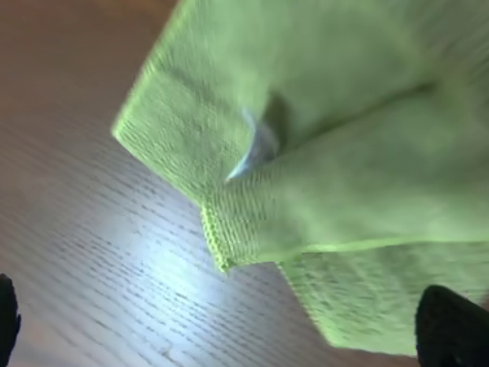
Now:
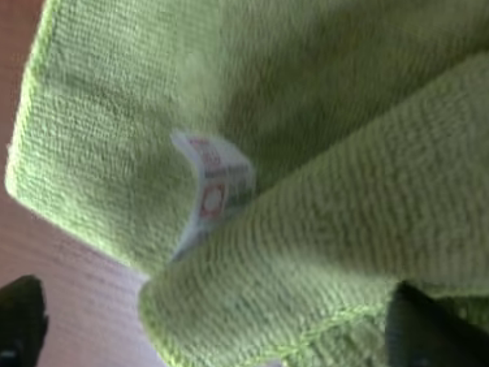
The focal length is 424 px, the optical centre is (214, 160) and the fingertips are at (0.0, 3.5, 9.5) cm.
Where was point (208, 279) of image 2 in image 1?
[249, 191]
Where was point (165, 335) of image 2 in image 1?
[214, 221]
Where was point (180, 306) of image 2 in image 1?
[229, 204]
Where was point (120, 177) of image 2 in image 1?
[192, 136]
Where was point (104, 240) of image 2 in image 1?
[173, 175]
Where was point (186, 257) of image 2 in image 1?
[238, 177]
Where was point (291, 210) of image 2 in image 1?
[303, 164]
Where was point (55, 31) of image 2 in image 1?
[169, 42]
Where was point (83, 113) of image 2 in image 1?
[179, 94]
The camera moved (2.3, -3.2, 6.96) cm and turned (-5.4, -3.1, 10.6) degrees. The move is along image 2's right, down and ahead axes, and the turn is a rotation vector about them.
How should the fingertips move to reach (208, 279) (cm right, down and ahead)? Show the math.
In image 1: (249, 191)
Lens distortion: small
Without the rotation = (249, 191) rotated by (5.4, 3.1, -10.6) degrees = (273, 142)
Shift in y = 142 − 279 = -137 px
Pixels from centre = 142 − 160 = -18 px
Depth = (focal length × move down − pixels from centre × move ahead) ÷ shift = (424 × (-3.2) − (-18) × 6.96) ÷ (-137) = (-1356.8 − (-125.28)) ÷ (-137) = -1231.52 ÷ (-137) = 9.0 cm
Right of the camera = (x − centre x) × depth ÷ focal length = (208 − 214) × 9.0 ÷ 424 = -0.1 cm
Down from the camera = (y − centre y) × depth ÷ focal length = (279 − 160) × 9.0 ÷ 424 = 2.5 cm
Offset = (right, down, depth) − fingertips = (-0.1, 2.5, 9.0) − (0.0, 3.5, 9.5) = (-0.1, -1.0, -0.5) cm
Is that point where the fingertips would close? maybe
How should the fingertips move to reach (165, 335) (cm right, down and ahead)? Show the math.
In image 1: (214, 221)
Lens distortion: small
Without the rotation = (214, 221) rotated by (5.4, 3.1, -10.6) degrees = (244, 178)
Shift in y = 178 − 335 = -157 px
Pixels from centre = 178 − 160 = 18 px
Depth = (focal length × move down − pixels from centre × move ahead) ÷ shift = (424 × (-3.2) − 18 × 6.96) ÷ (-157) = (-1356.8 − 125.28) ÷ (-157) = -1482.08 ÷ (-157) = 9.4 cm
Right of the camera = (x − centre x) × depth ÷ focal length = (165 − 214) × 9.4 ÷ 424 = -1.1 cm
Down from the camera = (y − centre y) × depth ÷ focal length = (335 − 160) × 9.4 ÷ 424 = 3.9 cm
Offset = (right, down, depth) − fingertips = (-1.1, 3.9, 9.4) − (0.0, 3.5, 9.5) = (-1.1, 0.4, -0.1) cm
Is that point where the fingertips would close? yes
